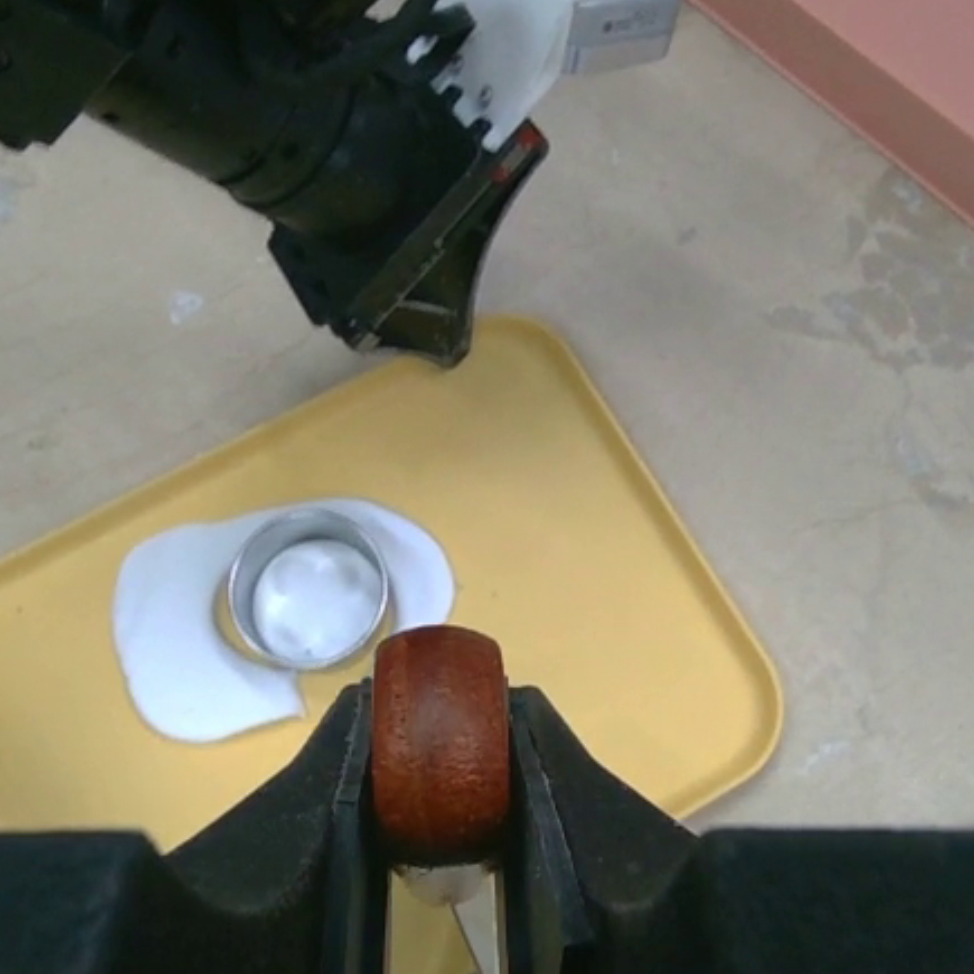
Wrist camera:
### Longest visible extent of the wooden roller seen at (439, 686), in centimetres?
2.7 centimetres

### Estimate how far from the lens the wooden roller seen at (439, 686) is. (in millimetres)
113 millimetres

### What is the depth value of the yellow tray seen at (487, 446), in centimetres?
41.8 centimetres

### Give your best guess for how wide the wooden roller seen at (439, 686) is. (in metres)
0.016 metres

